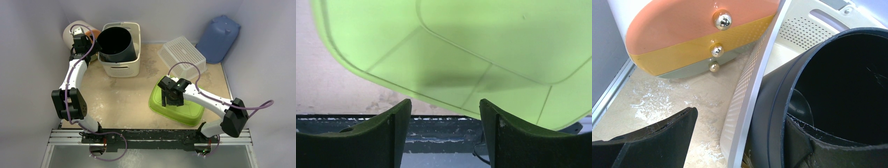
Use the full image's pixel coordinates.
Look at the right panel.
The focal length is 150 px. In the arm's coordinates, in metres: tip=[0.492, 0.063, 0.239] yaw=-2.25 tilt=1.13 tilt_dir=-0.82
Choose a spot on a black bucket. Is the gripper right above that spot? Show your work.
Black bucket: at (836, 80)
Spot straight below the gripper: (711, 120)
Error right in the image: about 0.212 m
Error up in the image: about 0.067 m
Image right, in the arm's axes = (cos(yaw), sin(yaw)) = (cos(-2.25), sin(-2.25)) = (-0.628, -0.778)
Image up, in the arm's axes = (-sin(yaw), cos(yaw)) = (0.778, -0.628)
Move = error right * image right + error up * image up = 0.212 * (-0.628, -0.778) + 0.067 * (0.778, -0.628) = (-0.081, -0.207) m
New position = tip + move = (0.492, 0.063) + (-0.081, -0.207) = (0.411, -0.144) m
Length of the move = sqrt((-0.081)^2 + (-0.207)^2) = 0.222 m
Lined up (within 0.02 m)? 0.222 >= 0.02, so no
